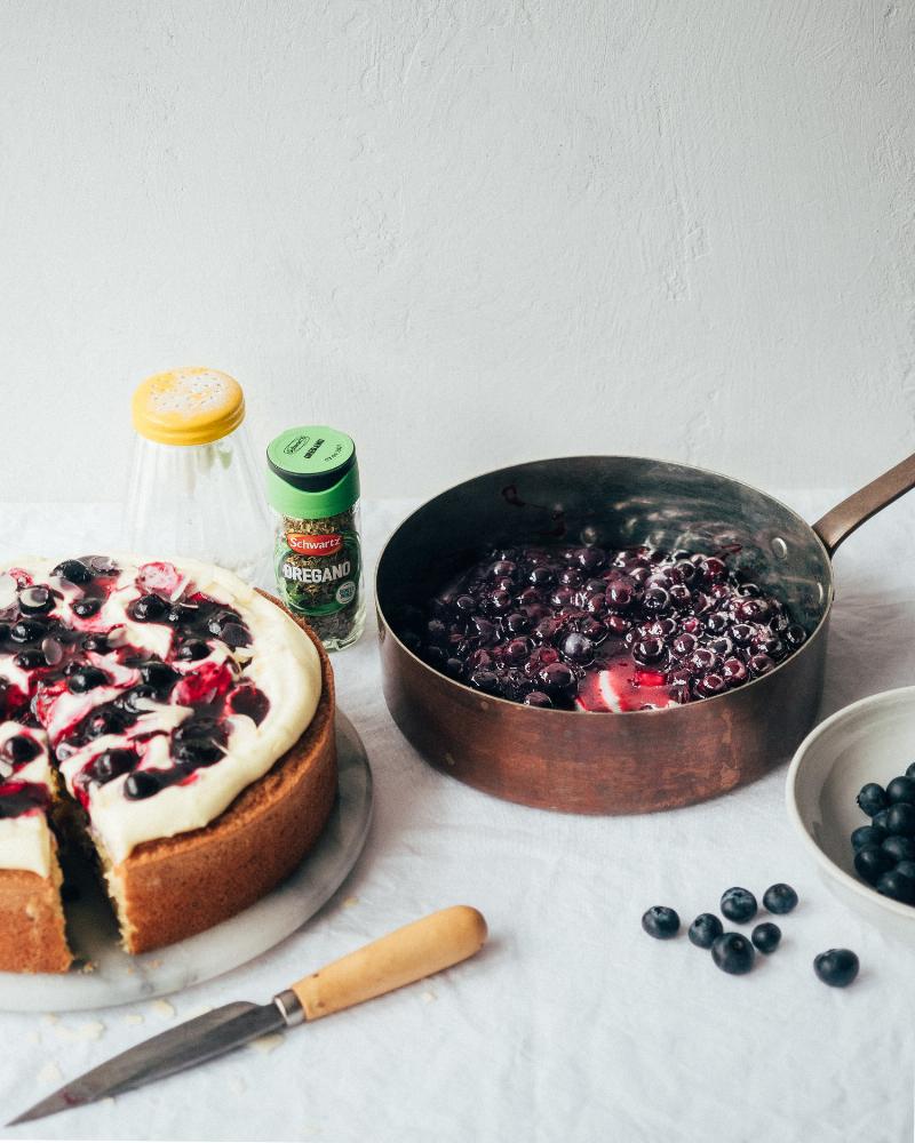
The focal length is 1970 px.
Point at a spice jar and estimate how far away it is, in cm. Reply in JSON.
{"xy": [317, 530], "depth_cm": 94.1}
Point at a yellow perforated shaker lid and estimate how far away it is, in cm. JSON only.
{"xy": [188, 406], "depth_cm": 93.5}
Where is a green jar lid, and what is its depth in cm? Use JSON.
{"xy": [311, 472], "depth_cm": 92.6}
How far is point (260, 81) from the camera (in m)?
0.949
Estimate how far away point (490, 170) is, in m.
0.978
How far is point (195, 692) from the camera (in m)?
0.837
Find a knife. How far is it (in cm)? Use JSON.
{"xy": [285, 1008], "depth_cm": 77.7}
